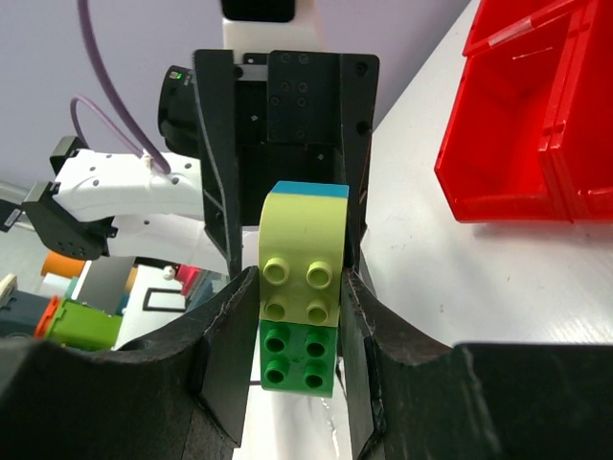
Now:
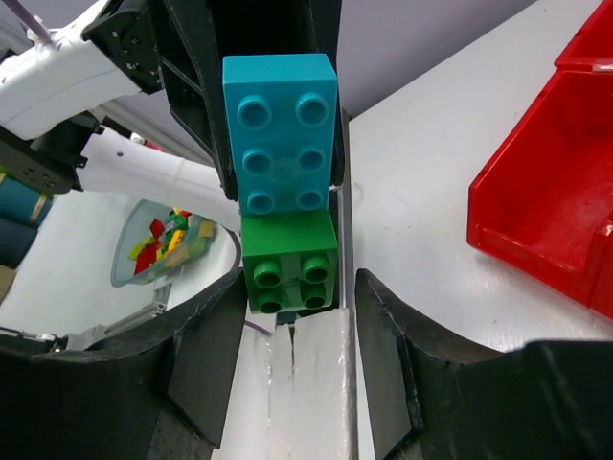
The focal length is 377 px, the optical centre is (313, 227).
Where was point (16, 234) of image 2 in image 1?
hidden
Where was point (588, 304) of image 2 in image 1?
[570, 217]
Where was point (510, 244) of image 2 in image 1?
[487, 202]
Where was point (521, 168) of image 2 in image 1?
[474, 141]
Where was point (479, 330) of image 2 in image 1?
[498, 293]
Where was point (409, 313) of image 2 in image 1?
on the gripper
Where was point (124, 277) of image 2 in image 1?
hidden
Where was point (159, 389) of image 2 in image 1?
on the gripper
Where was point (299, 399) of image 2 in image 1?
hidden
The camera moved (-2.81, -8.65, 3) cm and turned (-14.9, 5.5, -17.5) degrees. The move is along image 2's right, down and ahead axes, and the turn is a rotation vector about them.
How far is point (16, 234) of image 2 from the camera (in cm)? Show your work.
In image 1: hidden, so can't triangulate
Estimated depth ~ 202.0 cm
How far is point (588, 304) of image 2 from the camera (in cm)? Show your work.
In image 1: (570, 217)
Lens distortion: small
With the camera's turn undone = (570, 217) rotated by (14.9, -5.5, 17.5) degrees = (530, 192)
Disparity in y = 192 - 304 = -112 px
Pixels from centre = 192 - 227 = -35 px
Depth = (focal length * move down - pixels from centre * move ahead) / disparity = (377 * (-8.65) - (-35) * 3) / (-112) = (-3261.05 - (-105)) / (-112) = -3156.05 / (-112) = 28.2 cm
